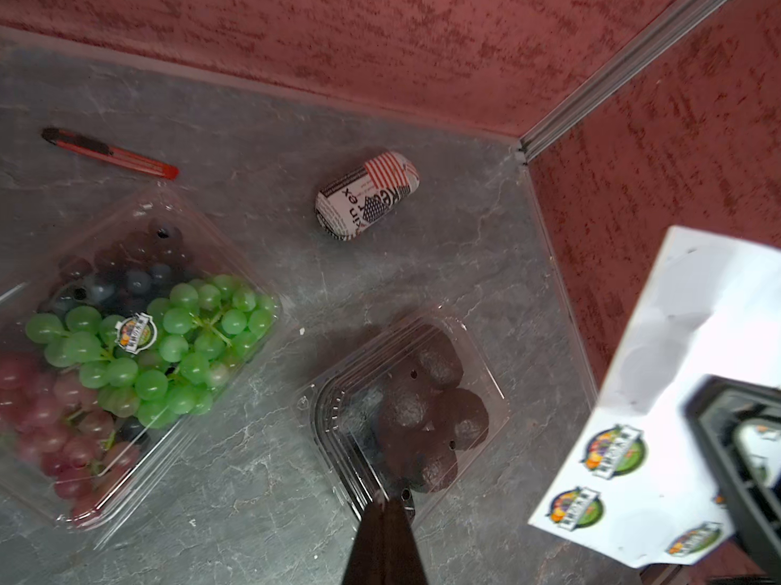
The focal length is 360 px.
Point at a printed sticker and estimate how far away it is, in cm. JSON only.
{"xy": [576, 508], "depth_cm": 13.5}
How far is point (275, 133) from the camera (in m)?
0.425
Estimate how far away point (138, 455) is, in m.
0.254
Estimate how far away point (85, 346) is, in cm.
22.7
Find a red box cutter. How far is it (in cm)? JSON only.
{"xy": [67, 140], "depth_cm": 31.2}
